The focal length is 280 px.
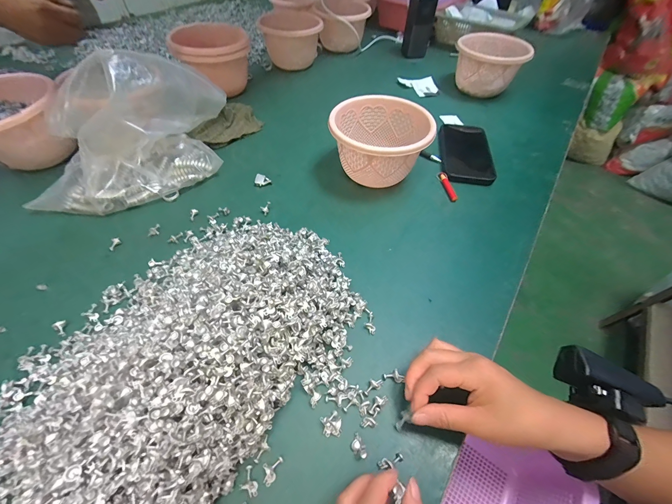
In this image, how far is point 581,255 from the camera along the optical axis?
4.491ft

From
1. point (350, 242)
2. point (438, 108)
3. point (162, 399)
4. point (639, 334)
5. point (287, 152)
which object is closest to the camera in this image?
point (162, 399)

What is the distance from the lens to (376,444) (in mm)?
243

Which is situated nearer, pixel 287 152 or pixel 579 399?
pixel 579 399

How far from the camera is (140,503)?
0.187 meters

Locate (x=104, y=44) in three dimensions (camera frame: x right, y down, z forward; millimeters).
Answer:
(-556, -499, 680)

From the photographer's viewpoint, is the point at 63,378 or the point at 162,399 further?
the point at 63,378

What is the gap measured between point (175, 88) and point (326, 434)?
1.487 feet

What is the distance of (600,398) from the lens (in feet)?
0.746

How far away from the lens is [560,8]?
0.724 metres

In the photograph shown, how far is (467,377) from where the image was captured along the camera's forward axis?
0.220 m

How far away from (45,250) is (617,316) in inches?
63.72

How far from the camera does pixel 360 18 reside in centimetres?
67.9

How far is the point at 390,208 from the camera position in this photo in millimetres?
411

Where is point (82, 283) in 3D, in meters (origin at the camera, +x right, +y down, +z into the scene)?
(-0.295, 0.036, 0.330)

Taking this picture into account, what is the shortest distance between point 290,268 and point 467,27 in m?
0.822

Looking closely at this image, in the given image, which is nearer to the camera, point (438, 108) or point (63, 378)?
point (63, 378)

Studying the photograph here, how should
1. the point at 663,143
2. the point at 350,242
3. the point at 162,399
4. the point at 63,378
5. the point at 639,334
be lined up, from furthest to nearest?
the point at 663,143, the point at 639,334, the point at 350,242, the point at 63,378, the point at 162,399

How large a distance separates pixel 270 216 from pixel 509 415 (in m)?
0.335

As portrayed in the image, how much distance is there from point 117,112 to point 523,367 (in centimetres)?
122.2

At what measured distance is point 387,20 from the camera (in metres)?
0.796

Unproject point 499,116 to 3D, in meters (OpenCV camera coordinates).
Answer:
(0.327, -0.269, 0.564)

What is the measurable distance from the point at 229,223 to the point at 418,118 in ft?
1.021
